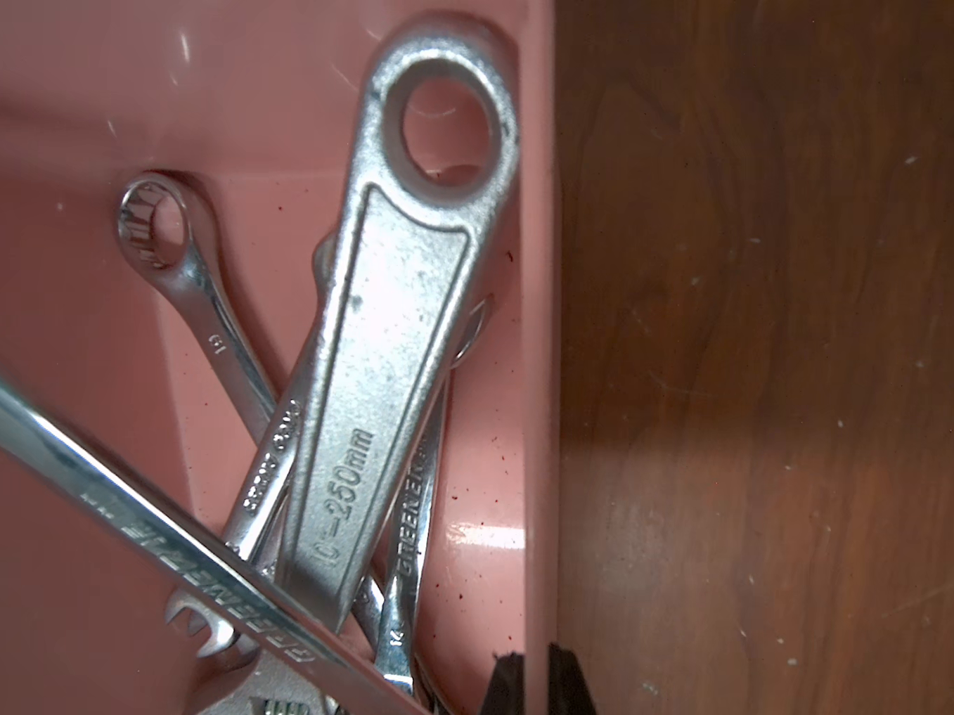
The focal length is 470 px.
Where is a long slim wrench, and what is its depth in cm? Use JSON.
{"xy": [413, 233], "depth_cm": 8.9}
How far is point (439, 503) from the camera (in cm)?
15.1
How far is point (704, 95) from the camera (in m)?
0.12
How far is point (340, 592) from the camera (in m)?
0.12
